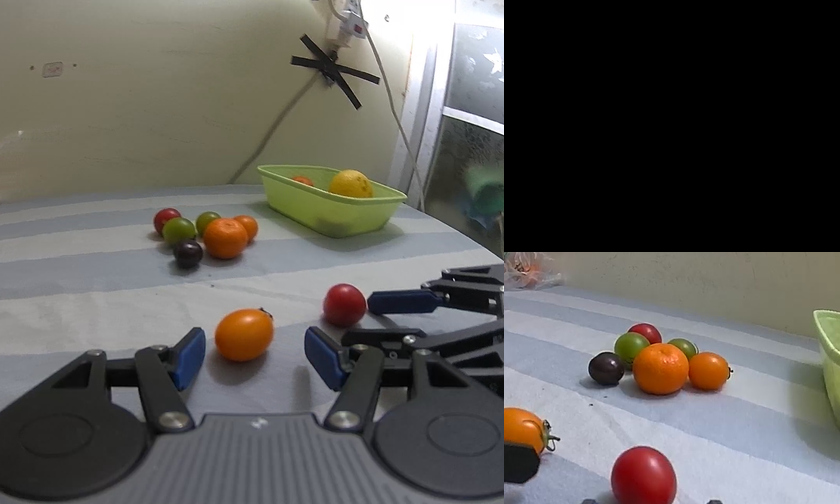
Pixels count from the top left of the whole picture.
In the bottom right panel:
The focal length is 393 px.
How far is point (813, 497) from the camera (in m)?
0.187
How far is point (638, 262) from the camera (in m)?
0.554
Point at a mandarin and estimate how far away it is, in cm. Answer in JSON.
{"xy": [661, 368], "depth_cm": 26.5}
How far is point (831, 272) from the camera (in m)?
0.429
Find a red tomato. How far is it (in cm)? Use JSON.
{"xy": [644, 482], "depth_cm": 16.0}
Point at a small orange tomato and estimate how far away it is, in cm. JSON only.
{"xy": [708, 371], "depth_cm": 27.9}
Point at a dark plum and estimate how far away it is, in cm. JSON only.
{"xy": [606, 368], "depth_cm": 28.0}
